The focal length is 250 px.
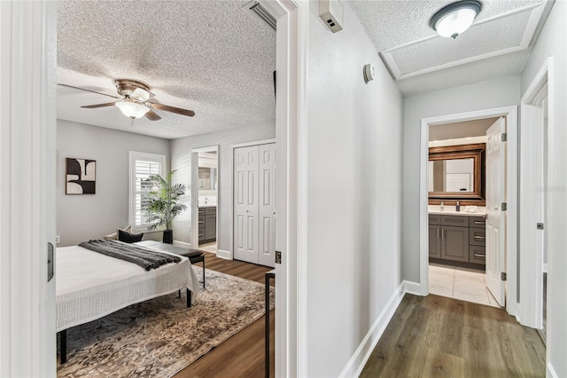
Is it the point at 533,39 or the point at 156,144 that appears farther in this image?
the point at 156,144

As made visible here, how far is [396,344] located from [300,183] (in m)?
1.84

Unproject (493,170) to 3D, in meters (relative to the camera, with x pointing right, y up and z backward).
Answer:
(2.56, 0.22, -3.10)

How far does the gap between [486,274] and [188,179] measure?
5450mm

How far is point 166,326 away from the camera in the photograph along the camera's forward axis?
2.42m

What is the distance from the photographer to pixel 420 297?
3070mm

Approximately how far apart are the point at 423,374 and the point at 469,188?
3887 millimetres

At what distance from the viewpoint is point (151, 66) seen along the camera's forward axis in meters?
2.45

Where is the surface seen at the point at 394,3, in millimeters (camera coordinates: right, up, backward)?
(729, 1211, -1669)

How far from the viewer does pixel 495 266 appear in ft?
9.95

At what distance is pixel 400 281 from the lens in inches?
124

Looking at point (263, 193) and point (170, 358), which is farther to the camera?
point (263, 193)

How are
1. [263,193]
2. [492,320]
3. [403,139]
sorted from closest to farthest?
[492,320]
[403,139]
[263,193]

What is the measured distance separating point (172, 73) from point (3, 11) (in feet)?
8.00

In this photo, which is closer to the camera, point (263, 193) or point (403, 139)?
point (403, 139)

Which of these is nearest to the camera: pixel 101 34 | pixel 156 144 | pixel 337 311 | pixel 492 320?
pixel 337 311

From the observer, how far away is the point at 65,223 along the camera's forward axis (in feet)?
13.9

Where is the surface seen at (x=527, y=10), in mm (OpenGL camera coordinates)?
(1651, 1207, -1722)

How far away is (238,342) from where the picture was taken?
2197 millimetres

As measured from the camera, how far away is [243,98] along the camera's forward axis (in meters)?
3.30

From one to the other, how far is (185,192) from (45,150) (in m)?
5.38

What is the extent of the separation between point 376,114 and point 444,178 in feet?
11.2

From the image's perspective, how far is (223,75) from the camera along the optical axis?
2660 millimetres
